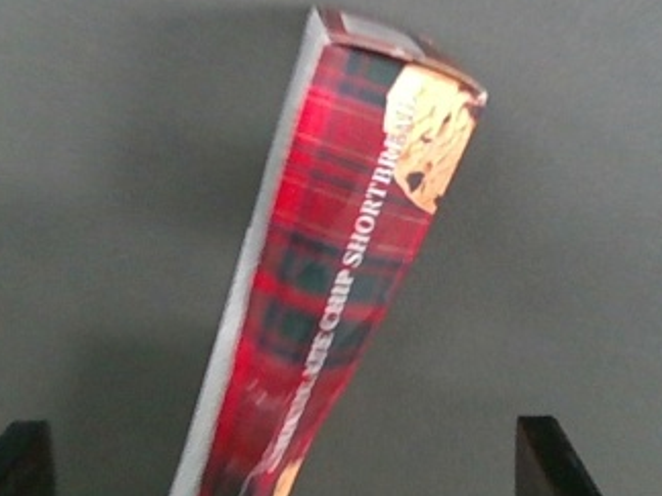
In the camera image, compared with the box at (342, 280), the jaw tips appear lower.
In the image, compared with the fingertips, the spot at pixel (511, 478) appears lower.
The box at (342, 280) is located 4.3 centimetres from the end effector's fingertips.
